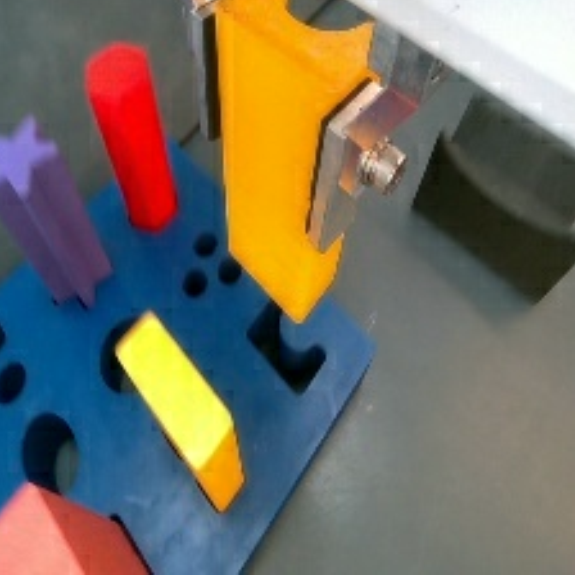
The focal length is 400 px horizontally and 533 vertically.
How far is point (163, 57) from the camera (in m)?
0.40
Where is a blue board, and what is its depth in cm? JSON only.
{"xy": [24, 376], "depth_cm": 29.0}
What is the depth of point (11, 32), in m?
0.33
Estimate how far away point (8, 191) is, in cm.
21.8
